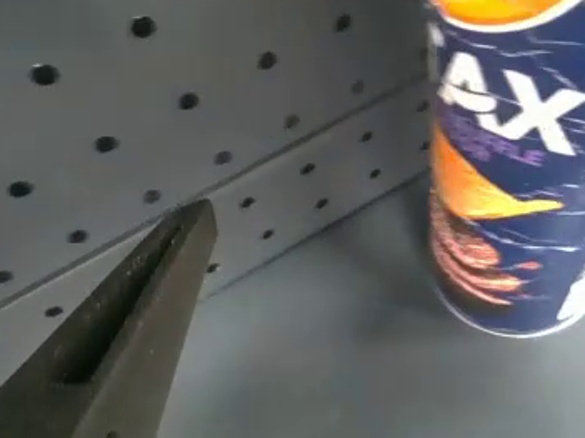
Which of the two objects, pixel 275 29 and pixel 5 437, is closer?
pixel 5 437

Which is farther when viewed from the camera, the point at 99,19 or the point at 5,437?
the point at 99,19

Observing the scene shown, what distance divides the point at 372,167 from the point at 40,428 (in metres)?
0.162

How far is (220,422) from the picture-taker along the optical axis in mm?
198

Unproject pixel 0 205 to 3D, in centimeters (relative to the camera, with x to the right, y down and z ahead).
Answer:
(-7.5, -0.3, 15.8)

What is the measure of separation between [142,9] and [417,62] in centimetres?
9.2

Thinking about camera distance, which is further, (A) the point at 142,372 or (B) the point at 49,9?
(B) the point at 49,9

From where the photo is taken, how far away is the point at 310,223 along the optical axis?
0.225m

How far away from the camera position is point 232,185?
189mm

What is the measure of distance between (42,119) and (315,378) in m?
0.119

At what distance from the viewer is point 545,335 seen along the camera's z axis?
7.25 inches

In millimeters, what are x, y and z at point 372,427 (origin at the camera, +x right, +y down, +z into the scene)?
(28, 72, 182)

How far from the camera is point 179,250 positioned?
10.9 centimetres

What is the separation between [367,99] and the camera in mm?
187

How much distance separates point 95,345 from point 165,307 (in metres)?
0.015

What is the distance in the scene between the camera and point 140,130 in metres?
0.159

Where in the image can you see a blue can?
(550, 167)

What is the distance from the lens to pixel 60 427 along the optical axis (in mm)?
76
